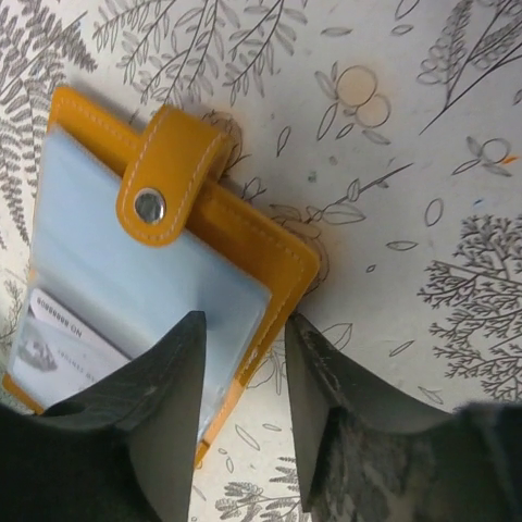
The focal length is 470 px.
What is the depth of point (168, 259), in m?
0.14
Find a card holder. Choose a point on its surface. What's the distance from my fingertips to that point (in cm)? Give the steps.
Where the fingertips would meet: pixel (245, 324), depth ≈ 14.9 cm
Card holder: pixel (255, 271), depth ≈ 13.7 cm
Forward = object depth - fingertip depth = 13.7 - 14.9 = -1.2 cm
Right of the fingertips ≈ 0.3 cm
Down from the fingertips ≈ -1.7 cm
Total distance = √(forward² + right² + down²) = √((-1.2)² + 0.3² + (-1.7)²) = 2.1 cm
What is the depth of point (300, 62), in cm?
12.2
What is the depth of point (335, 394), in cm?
8.4
